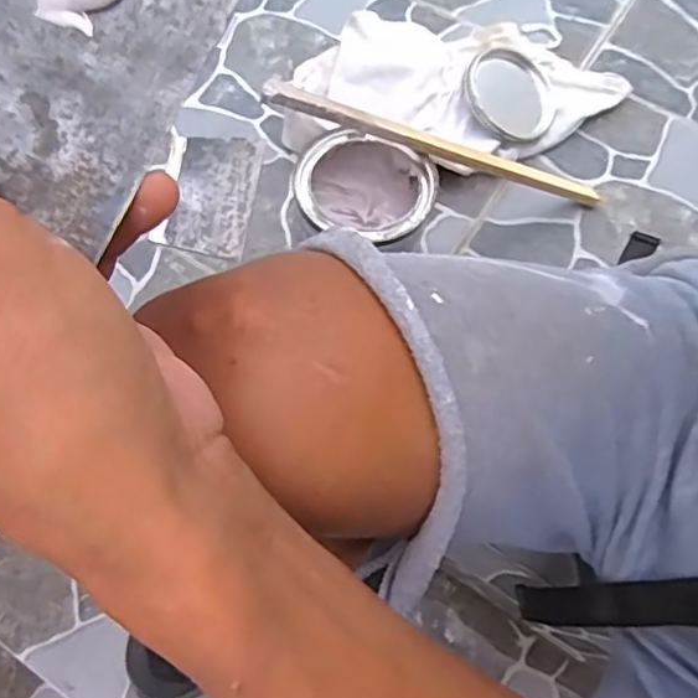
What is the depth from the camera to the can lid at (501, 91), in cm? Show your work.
Edges: (507, 49), (507, 145)
True size across the line of sight ≈ 8.9 cm
Size in the image = 145 − 49 = 96 px
Focal length ≈ 690 px
Distance = focal length × true size ÷ size in the image = 690 × 8.9 ÷ 96 = 64.0 cm
